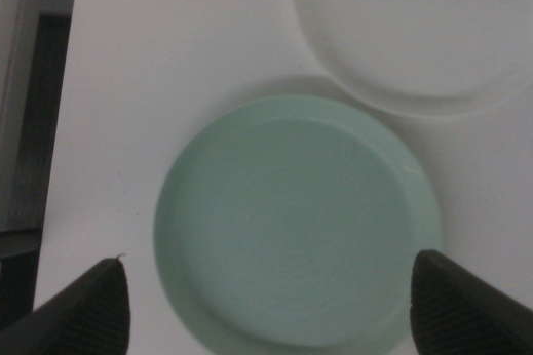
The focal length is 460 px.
**Question:** How far do the arm's fingertips sit from the white bowl @ (435, 42)? Tell me briefly.
**Answer:** The white bowl @ (435, 42) lies roughly 0.269 metres from the fingertips.

**Question:** Where's the mint green bowl @ (298, 225) relative to the claw, left or right? Use a full sentence.
**Answer:** Measured against the claw, the mint green bowl @ (298, 225) lies right.

**Question:** Tell me how much farther the gripper must advance to line up with the mint green bowl @ (298, 225). Use a full sentence.
**Answer:** Counting only the direction the gripper points, the mint green bowl @ (298, 225) is ahead of the jaw tips by 0.178 metres.

